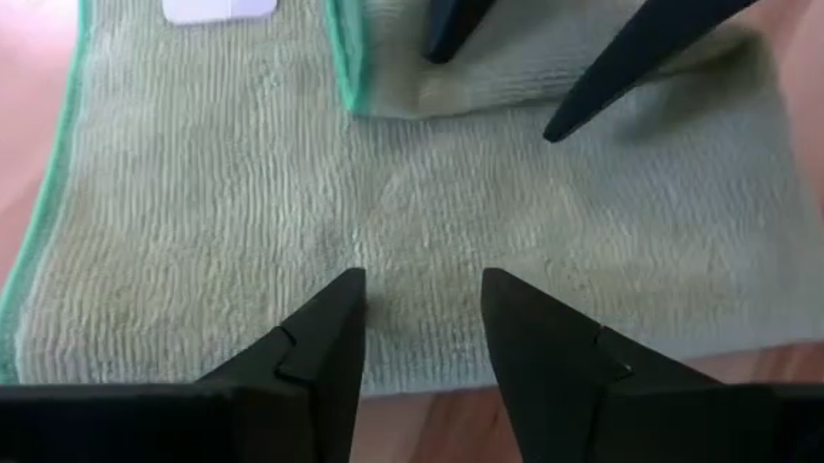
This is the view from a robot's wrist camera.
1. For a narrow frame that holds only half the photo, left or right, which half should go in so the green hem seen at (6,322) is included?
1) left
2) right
1)
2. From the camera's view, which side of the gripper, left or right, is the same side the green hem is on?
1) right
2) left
2)
